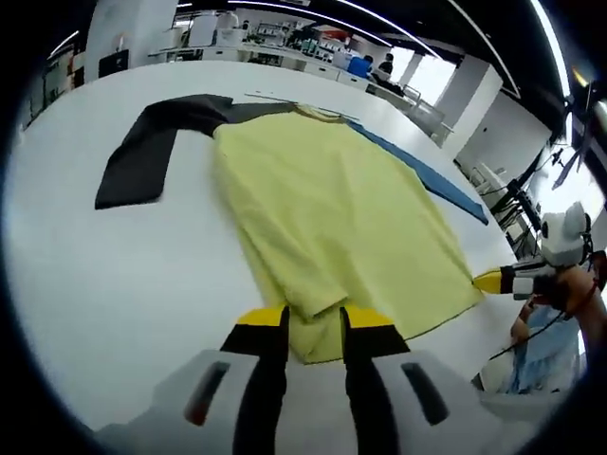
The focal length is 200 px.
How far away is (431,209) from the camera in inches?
11.02

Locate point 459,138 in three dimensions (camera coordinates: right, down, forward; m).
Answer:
(3.207, -1.821, 3.207)

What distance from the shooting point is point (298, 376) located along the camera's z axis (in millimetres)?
99

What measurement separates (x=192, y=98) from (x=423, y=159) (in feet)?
1.70

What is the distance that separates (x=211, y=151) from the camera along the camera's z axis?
0.683 ft

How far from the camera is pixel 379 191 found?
0.26 m

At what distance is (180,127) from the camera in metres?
0.22

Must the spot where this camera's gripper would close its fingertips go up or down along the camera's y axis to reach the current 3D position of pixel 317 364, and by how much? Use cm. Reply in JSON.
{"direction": "down", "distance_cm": 4.3}

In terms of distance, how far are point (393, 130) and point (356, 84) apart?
6.706ft

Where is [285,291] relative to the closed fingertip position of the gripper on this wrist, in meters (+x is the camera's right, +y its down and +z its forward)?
(-0.016, -0.002, 0.010)

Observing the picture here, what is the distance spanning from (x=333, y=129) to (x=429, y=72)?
6135 millimetres

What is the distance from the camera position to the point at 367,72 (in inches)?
78.80

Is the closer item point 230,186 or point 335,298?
point 335,298

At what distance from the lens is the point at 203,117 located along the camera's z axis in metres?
0.23

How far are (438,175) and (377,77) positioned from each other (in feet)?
8.48

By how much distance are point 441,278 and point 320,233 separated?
0.509 feet

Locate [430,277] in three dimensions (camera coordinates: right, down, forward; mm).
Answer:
(130, 61, 188)

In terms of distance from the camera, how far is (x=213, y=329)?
10.3 cm

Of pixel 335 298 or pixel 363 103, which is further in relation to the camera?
pixel 363 103

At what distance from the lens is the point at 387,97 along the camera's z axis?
2533 millimetres

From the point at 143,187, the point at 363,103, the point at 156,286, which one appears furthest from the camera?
the point at 363,103

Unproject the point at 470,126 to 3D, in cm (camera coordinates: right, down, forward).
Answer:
(344.2, -208.2, 293.8)

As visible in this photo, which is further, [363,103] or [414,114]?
[414,114]

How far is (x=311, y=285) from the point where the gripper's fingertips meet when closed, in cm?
2.0

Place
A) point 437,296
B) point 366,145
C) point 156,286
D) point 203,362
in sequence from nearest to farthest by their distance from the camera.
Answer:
point 203,362, point 156,286, point 437,296, point 366,145

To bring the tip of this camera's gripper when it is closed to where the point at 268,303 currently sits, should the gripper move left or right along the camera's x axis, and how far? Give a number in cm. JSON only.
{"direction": "left", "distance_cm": 2.7}

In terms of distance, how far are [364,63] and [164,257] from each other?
281.3 cm
